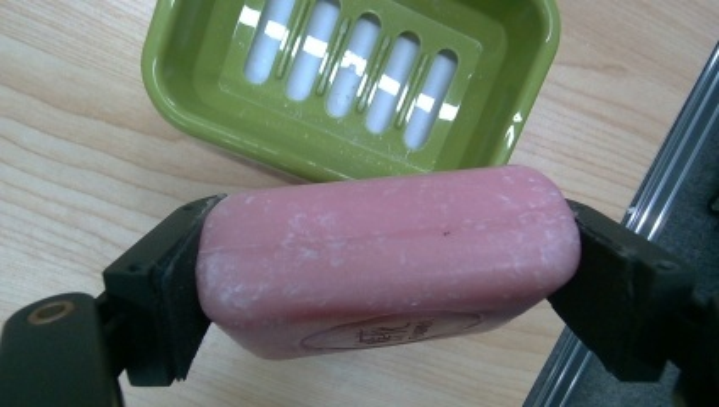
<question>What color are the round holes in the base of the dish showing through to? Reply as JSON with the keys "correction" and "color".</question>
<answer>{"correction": "The openings are elongated slots, not round holes", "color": "white"}</answer>
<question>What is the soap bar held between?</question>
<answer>Two black gripper fingers</answer>
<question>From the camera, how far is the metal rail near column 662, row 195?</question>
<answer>37.7 inches</answer>
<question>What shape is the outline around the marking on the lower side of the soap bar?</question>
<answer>The marking has an oval outline around it.</answer>
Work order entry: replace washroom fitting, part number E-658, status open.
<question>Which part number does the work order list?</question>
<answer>E-658</answer>
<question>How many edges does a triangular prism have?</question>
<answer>Nine edges</answer>
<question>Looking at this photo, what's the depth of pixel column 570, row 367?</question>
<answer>39.5 inches</answer>
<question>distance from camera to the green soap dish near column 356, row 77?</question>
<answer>5.9 inches</answer>
